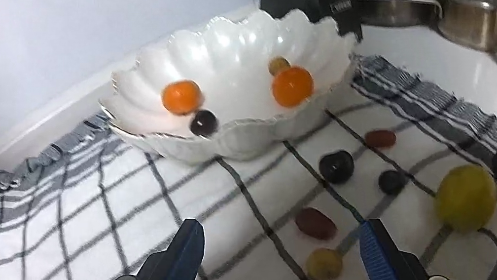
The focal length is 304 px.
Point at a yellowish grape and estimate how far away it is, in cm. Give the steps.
Location: (325, 264)
Endpoints: (304, 265), (343, 265)
Size in pixels = 343 − 304 = 39 px
Real size ≈ 2.4 cm
Depth = focal length × real size / size in pixels = 304 × 2.4 / 39 = 18.7 cm
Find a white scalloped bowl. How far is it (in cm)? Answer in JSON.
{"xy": [231, 52], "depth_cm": 41.9}
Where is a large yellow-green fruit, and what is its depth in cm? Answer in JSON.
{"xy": [466, 198], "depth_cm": 17.5}
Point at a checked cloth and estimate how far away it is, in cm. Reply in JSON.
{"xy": [87, 205], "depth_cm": 26.6}
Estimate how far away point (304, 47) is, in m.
0.38
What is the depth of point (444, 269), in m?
0.17
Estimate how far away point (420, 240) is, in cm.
19.5
